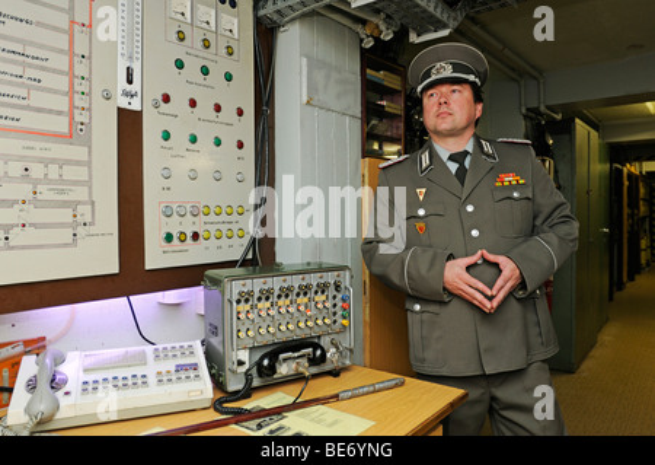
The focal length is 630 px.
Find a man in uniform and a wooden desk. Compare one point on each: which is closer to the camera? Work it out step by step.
Man in uniform: pixel (473, 254), depth ≈ 188.2 cm
Wooden desk: pixel (374, 407), depth ≈ 156.2 cm
Depths: 156.2 < 188.2
Closer: wooden desk
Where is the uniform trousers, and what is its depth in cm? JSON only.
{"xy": [505, 403], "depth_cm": 186.5}
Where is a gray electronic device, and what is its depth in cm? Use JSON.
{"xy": [277, 322], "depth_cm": 171.0}
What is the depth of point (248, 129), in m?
2.105
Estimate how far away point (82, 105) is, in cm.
168.9
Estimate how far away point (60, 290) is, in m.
1.665
